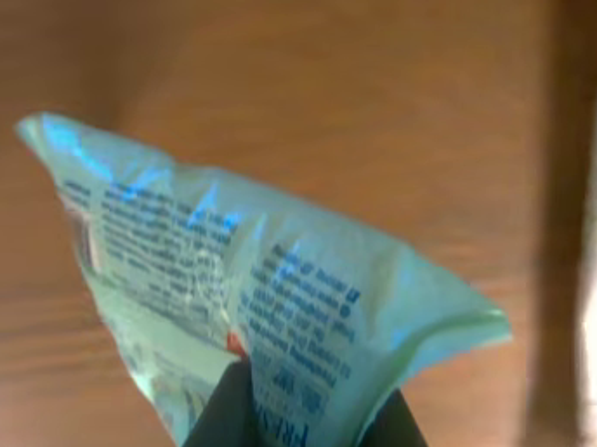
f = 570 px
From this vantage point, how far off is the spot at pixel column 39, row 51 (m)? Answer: I'd estimate 0.26 meters.
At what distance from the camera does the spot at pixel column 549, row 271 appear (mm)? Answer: Its depth is about 241 millimeters.
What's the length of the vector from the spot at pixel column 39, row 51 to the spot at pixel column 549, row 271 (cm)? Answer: That's roughly 25 centimeters.
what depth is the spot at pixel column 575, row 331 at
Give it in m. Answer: About 0.24 meters.
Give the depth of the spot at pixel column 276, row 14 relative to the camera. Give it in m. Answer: It's 0.24 meters away.
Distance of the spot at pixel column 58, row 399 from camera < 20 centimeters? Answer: No
